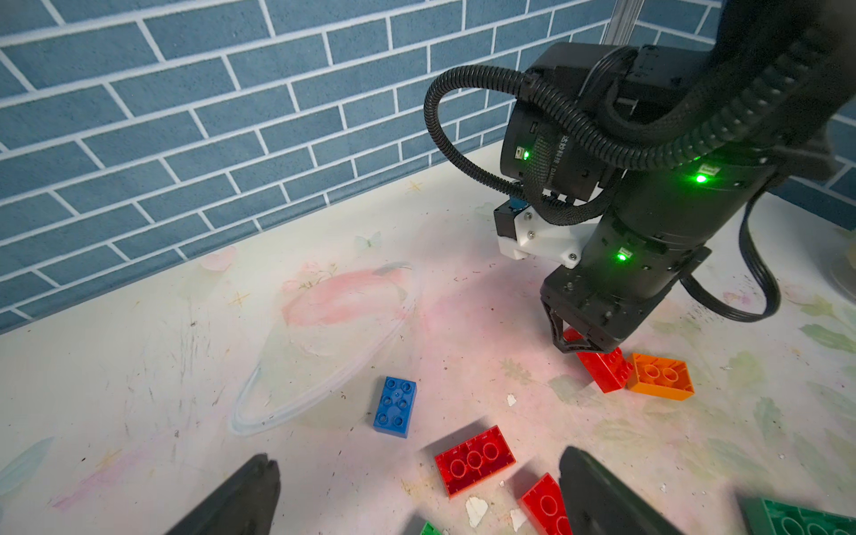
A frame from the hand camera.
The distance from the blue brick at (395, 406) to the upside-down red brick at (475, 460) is 8.5 cm.
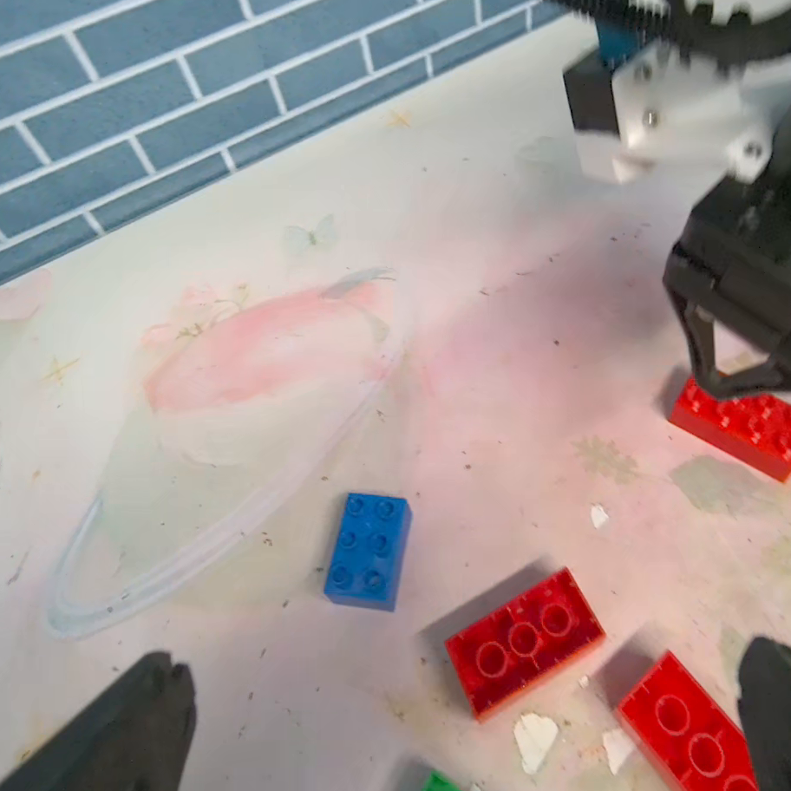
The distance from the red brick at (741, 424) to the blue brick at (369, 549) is 19.6 cm.
